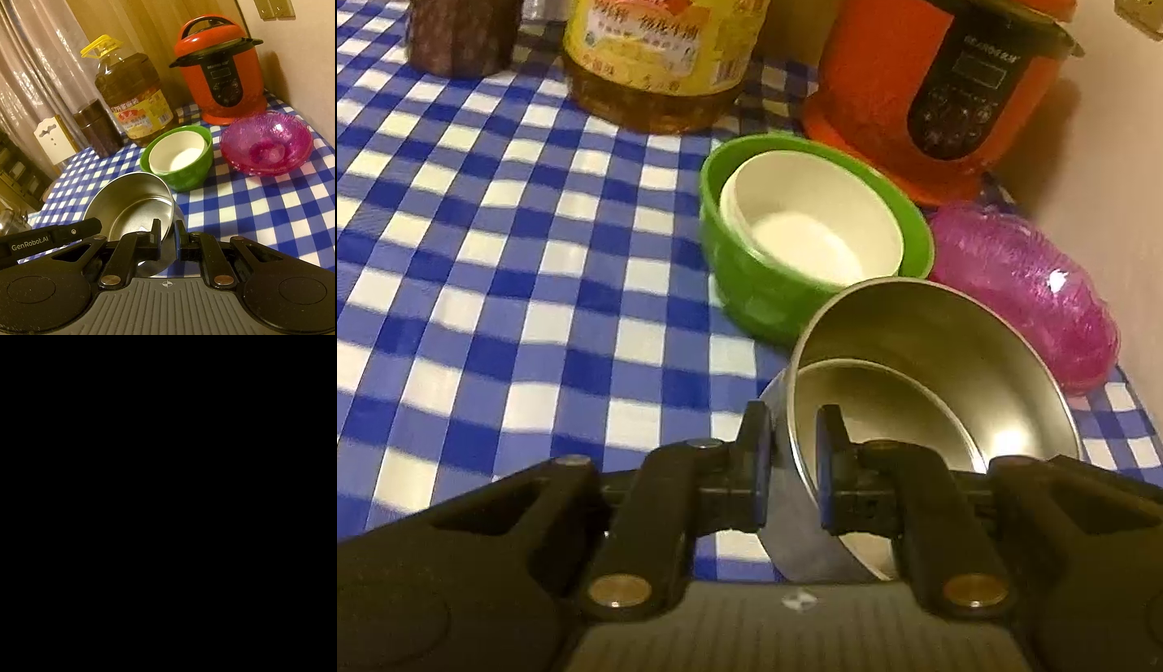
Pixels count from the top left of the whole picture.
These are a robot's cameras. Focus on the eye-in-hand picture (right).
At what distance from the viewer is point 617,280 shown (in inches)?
14.85

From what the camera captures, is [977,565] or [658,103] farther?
[658,103]

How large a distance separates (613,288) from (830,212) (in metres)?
0.16

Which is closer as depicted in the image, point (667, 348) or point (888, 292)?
point (888, 292)

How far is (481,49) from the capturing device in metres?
0.47

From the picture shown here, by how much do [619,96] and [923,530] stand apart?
0.47 m

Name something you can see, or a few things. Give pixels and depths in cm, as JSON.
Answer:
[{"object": "white bowl", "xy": [814, 226], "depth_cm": 41.5}, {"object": "checked cloth", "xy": [366, 242], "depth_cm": 32.6}]

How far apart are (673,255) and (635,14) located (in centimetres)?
19.2

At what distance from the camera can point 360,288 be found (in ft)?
1.00

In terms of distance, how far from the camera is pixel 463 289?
33.4cm

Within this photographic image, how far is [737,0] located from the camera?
42.0 centimetres

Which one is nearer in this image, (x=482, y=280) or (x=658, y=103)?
(x=482, y=280)

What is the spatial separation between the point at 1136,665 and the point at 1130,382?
0.53m

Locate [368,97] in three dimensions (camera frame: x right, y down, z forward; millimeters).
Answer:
(-331, -190, 412)

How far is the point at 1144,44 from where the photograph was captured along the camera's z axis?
45.2 centimetres

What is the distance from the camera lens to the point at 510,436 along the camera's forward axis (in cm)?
28.6

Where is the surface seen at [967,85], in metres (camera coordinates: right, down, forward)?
(0.177, -0.203, 0.444)

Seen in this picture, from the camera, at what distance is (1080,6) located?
1.734 ft
